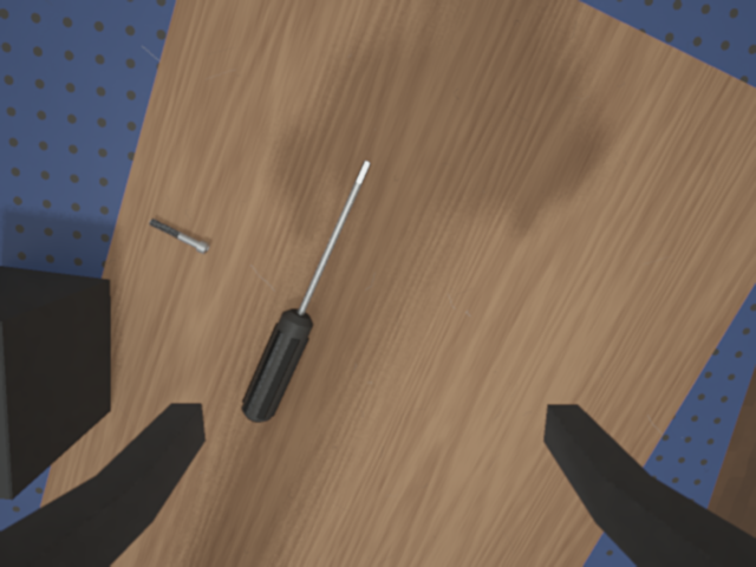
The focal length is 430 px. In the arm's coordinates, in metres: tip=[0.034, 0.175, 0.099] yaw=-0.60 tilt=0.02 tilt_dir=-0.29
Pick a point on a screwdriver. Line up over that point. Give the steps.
Screwdriver: at (289, 336)
Going straight down, the gripper lands at: (370, 310)
Offset right in the image ≈ -0.038 m
Offset up in the image ≈ -0.008 m
Image right, in the arm's axes = (cos(yaw), sin(yaw)) = (cos(-0.60), sin(-0.60)) = (0.825, -0.565)
Image up, in the arm's axes = (-sin(yaw), cos(yaw)) = (0.565, 0.825)
Move = offset right × image right + offset up × image up = -0.038 × (0.825, -0.565) + (-0.008) × (0.565, 0.825) = (-0.036, 0.015) m
New position = tip + move = (0.034, 0.175) + (-0.036, 0.015) = (-0.002, 0.190) m
Length of the move = √((-0.036)² + 0.015²) = 0.039 m
Already lined up (within 0.02 m)? 0.039 ≥ 0.02, so no
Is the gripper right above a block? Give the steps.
Block: at (50, 369)
Going straight down, the gripper lands at: (370, 310)
Offset right in the image ≈ -0.130 m
Offset up in the image ≈ -0.012 m
Image right, in the arm's axes = (cos(yaw), sin(yaw)) = (cos(-0.60), sin(-0.60)) = (0.825, -0.565)
Image up, in the arm's axes = (-sin(yaw), cos(yaw)) = (0.565, 0.825)
Move = offset right × image right + offset up × image up = -0.130 × (0.825, -0.565) + (-0.012) × (0.565, 0.825) = (-0.114, 0.064) m
New position = tip + move = (0.034, 0.175) + (-0.114, 0.064) = (-0.080, 0.239) m
Length of the move = √((-0.114)² + 0.064²) = 0.131 m
Lined up (within 0.02 m)? 0.131 ≥ 0.02, so no
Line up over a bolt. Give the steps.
Bolt: at (181, 236)
Going straight down, the gripper lands at: (370, 310)
Offset right in the image ≈ -0.089 m
Offset up in the image ≈ 0.037 m
Image right, in the arm's axes = (cos(yaw), sin(yaw)) = (cos(-0.60), sin(-0.60)) = (0.825, -0.565)
Image up, in the arm's axes = (-sin(yaw), cos(yaw)) = (0.565, 0.825)
Move = offset right × image right + offset up × image up = -0.089 × (0.825, -0.565) + 0.037 × (0.565, 0.825) = (-0.053, 0.081) m
New position = tip + move = (0.034, 0.175) + (-0.053, 0.081) = (-0.019, 0.256) m
Length of the move = √((-0.053)² + 0.081²) = 0.097 m
Already lined up (within 0.02 m)? 0.097 ≥ 0.02, so no
